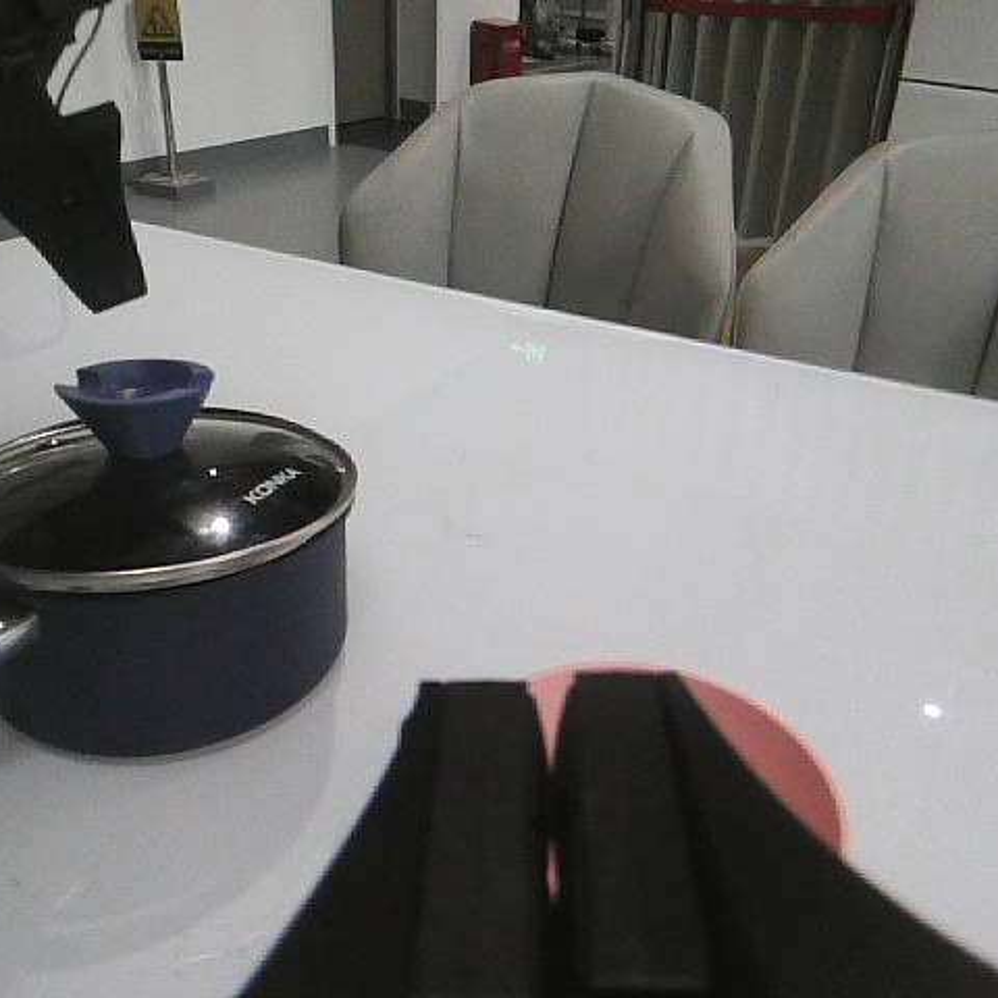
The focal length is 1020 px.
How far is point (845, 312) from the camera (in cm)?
109.4
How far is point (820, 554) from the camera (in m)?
0.599
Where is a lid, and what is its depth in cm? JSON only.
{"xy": [67, 510], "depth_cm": 39.6}
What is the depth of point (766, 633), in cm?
52.7
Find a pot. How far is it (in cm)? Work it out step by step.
Location: (142, 552)
Opposite edges: (65, 747), (195, 365)
Size in the image = √((195 − 65)² + (747 − 365)²) = 404 px
Real size ≈ 16.5 cm
Distance = focal length × real size ÷ size in the image = 1020 × 16.5 ÷ 404 = 41.7 cm
